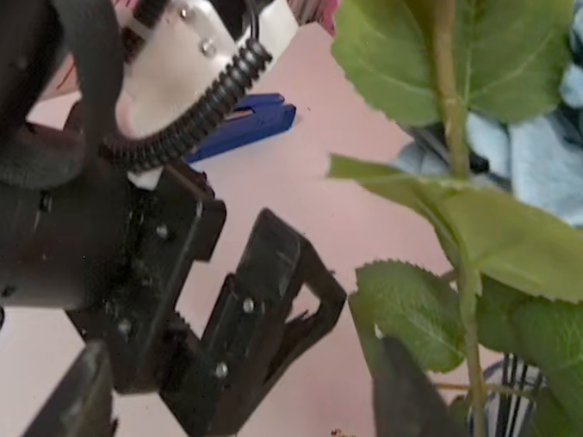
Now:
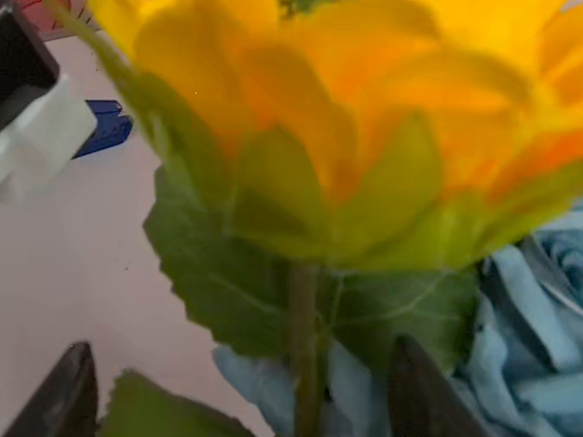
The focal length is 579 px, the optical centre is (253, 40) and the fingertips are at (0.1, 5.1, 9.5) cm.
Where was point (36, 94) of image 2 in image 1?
[266, 4]
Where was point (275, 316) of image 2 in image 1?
[426, 96]
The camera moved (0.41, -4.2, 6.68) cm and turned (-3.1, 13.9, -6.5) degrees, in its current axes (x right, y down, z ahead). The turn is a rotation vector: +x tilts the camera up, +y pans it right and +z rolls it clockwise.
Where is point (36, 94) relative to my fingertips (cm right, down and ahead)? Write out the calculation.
In image 1: (266, 4)
Lens distortion: small
Corrected for the turn = (266, 4) rotated by (3.1, -13.9, 6.5) degrees = (129, -35)
Disparity in y = -35 - 94 = -129 px
Pixels from centre = -35 - 40 = -75 px
Depth = (focal length · move down - pixels from centre · move ahead) / disparity = (579 · (-4.2) - (-75) · 6.68) / (-129) = (-2431.8 - (-501)) / (-129) = -1930.8 / (-129) = 15.0 cm
Right of the camera = (x - centre x) · depth / focal length = (36 - 253) · 15.0 / 579 = -5.6 cm
Down from the camera = (y - centre y) · depth / focal length = (94 - 40) · 15.0 / 579 = 1.4 cm
From the fingertips = (right, down, depth) - fingertips = (-5.6, 1.4, 15.0) - (0.1, 5.1, 9.5) = (-5.7, -3.7, 5.5) cm
Between the fingers? no
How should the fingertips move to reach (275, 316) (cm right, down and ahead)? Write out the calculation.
In image 1: (426, 96)
Lens distortion: small
Corrected for the turn = (426, 96) rotated by (3.1, -13.9, 6.5) degrees = (275, 73)
Disparity in y = 73 - 316 = -243 px
Pixels from centre = 73 - 40 = 33 px
Depth = (focal length · move down - pixels from centre · move ahead) / disparity = (579 · (-4.2) - 33 · 6.68) / (-243) = (-2431.8 - 220.44) / (-243) = -2652.24 / (-243) = 10.9 cm
Right of the camera ≈ 0.4 cm
Down from the camera ≈ 4.9 cm
From the fingertips = (right, down, depth) - fingertips = (0.4, 4.9, 10.9) - (0.1, 5.1, 9.5) = (0.3, -0.2, 1.4) cm
Between the fingers? maybe
